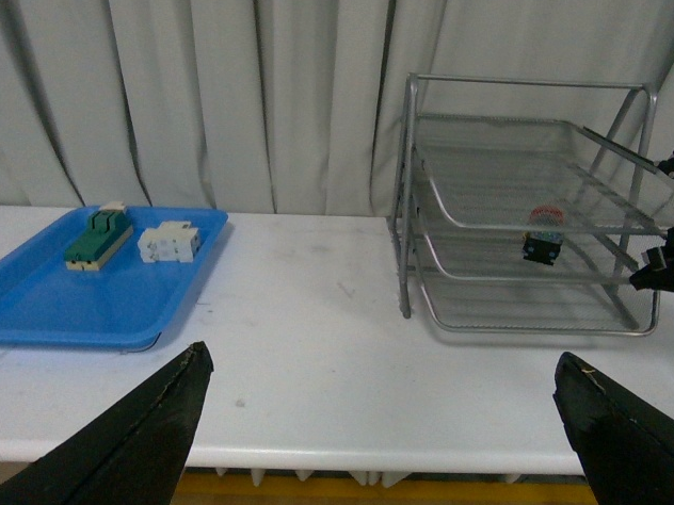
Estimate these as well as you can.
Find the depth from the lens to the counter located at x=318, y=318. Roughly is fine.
52 centimetres.
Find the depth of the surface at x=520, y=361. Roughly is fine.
47 centimetres.
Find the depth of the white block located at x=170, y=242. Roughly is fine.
61 centimetres.
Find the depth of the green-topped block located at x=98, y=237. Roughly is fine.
62 centimetres.
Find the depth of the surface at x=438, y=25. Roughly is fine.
59 centimetres.
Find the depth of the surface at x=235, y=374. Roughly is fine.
44 centimetres.
